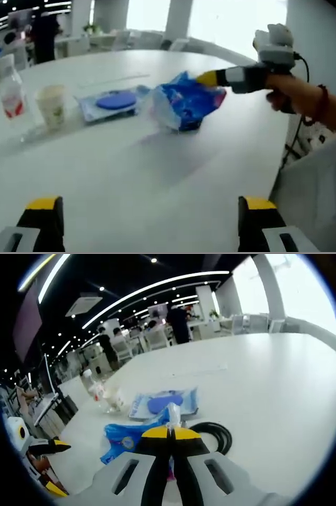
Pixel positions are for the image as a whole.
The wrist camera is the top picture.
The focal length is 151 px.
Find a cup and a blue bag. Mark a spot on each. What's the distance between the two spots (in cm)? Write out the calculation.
Cup: pixel (51, 105), depth ≈ 23.4 cm
Blue bag: pixel (186, 102), depth ≈ 23.7 cm
Difference across the image ≈ 24.4 cm
Depth difference = 23.7 - 23.4 = 0.3 cm
Straight-line distance = √(difference across the image² + depth difference²) = √(24.4² + 0.3²) = 24.4 cm
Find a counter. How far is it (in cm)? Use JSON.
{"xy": [129, 174], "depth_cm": 22.3}
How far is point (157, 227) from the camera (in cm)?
16.3
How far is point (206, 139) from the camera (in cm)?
31.0
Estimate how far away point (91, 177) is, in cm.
20.7
